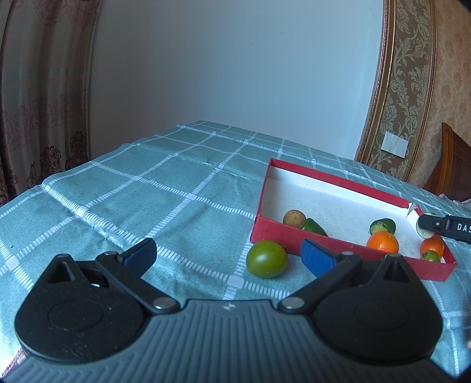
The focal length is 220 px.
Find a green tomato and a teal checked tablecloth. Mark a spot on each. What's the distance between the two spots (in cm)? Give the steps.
Green tomato: pixel (265, 258), depth ~ 16.9 cm
Teal checked tablecloth: pixel (164, 188), depth ~ 28.3 cm
Difference in the image plane ~ 12.8 cm
Depth difference = 28.3 - 16.9 = 11.4 cm
Distance = sqrt(difference in the image plane**2 + depth difference**2) = sqrt(12.8**2 + 11.4**2) = 17.1 cm
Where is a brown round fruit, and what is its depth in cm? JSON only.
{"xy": [294, 218], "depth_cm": 23.0}
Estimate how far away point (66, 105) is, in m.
0.71
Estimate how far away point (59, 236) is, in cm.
16.3
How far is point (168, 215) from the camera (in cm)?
23.5
